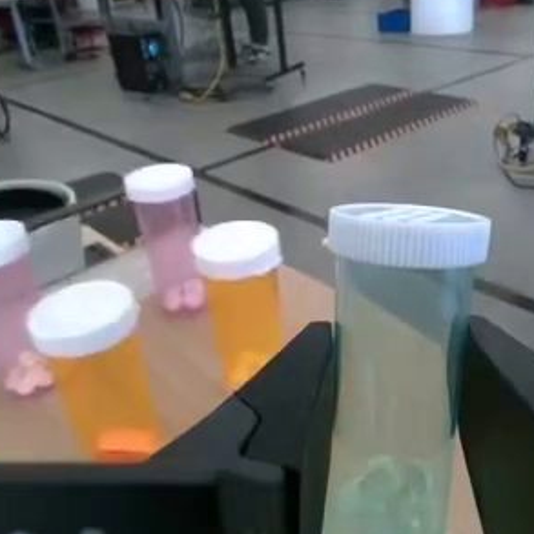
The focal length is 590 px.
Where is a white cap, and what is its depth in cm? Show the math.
Position in the image: (410, 236)
Opposite edges: (329, 229), (489, 243)
Size in pixels = sqrt((489 - 329)^2 + (243 - 229)^2) = 161 px
True size: about 2.6 cm
Distance = focal length * true size / size in pixels = 590 * 2.6 / 161 = 9.5 cm
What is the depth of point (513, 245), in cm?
228.4
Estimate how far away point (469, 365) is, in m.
0.093
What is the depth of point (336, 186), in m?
2.862
